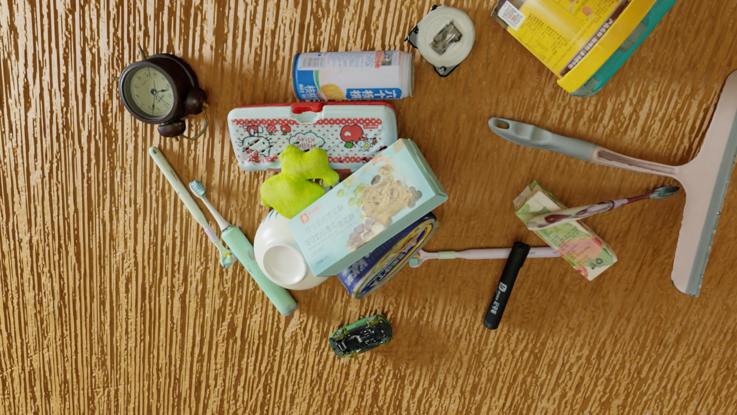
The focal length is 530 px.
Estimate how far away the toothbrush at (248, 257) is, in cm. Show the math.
Edges: (191, 182), (291, 314)
True size across the line of sight ~ 22.6 cm
Size in the image = sqrt((291 - 191)**2 + (314 - 182)**2) = 166 px
Depth = focal length * true size / size in the image = 530 * 22.6 / 166 = 72.2 cm
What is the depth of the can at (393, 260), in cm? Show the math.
Edges: (344, 287), (439, 223)
True size across the line of sight ~ 14.0 cm
Size in the image = sqrt((439 - 344)**2 + (287 - 223)**2) = 115 px
Depth = focal length * true size / size in the image = 530 * 14.0 / 115 = 64.5 cm
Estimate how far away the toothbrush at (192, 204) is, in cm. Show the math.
Edges: (149, 148), (231, 265)
True size across the line of sight ~ 19.4 cm
Size in the image = sqrt((231 - 149)**2 + (265 - 148)**2) = 143 px
Depth = focal length * true size / size in the image = 530 * 19.4 / 143 = 71.9 cm
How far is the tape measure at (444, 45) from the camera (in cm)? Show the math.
Edges: (422, 57), (467, 14)
True size across the line of sight ~ 6.8 cm
Size in the image = sqrt((467 - 422)**2 + (57 - 14)**2) = 62 px
Depth = focal length * true size / size in the image = 530 * 6.8 / 62 = 58.1 cm
